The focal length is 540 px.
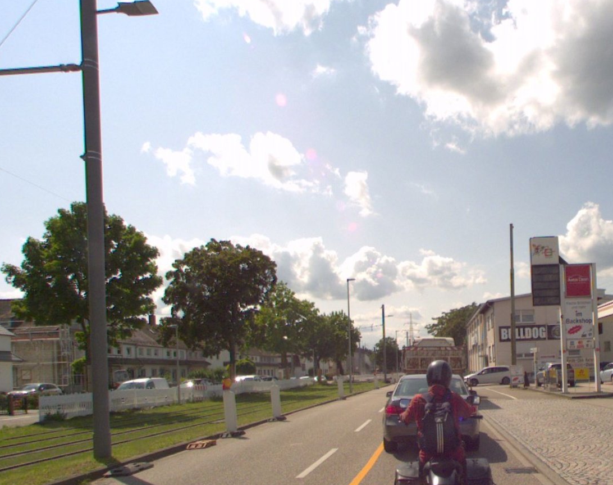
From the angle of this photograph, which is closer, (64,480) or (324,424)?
(64,480)

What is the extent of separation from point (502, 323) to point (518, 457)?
4081 cm

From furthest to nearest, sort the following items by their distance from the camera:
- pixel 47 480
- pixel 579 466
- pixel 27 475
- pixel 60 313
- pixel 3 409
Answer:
pixel 3 409
pixel 60 313
pixel 27 475
pixel 47 480
pixel 579 466

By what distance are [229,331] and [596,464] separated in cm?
3553

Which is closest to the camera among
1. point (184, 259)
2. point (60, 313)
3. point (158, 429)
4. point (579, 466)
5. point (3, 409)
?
point (579, 466)

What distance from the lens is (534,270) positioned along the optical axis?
24.2 m

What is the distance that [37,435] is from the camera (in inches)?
723

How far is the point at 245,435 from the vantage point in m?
14.6

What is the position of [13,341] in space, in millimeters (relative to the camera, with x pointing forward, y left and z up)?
(52522, 24325, -8888)

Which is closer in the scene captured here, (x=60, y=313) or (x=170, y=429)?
(x=170, y=429)

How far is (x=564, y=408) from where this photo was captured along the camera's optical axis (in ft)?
51.8

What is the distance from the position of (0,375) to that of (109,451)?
136 ft

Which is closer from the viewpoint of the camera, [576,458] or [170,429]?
[576,458]

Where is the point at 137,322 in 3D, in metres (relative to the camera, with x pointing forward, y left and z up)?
(29.82, 8.22, -4.17)

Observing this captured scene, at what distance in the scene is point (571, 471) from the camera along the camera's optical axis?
6.65 metres

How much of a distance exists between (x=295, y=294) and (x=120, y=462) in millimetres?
54457

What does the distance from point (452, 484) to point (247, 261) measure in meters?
38.9

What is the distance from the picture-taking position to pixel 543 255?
951 inches

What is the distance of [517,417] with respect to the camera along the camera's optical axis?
48.0 feet

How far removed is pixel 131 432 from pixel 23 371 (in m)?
41.6

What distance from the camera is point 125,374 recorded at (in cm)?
6313

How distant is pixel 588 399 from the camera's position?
19.2 metres

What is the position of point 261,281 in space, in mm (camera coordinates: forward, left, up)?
(44233, 3130, -3072)
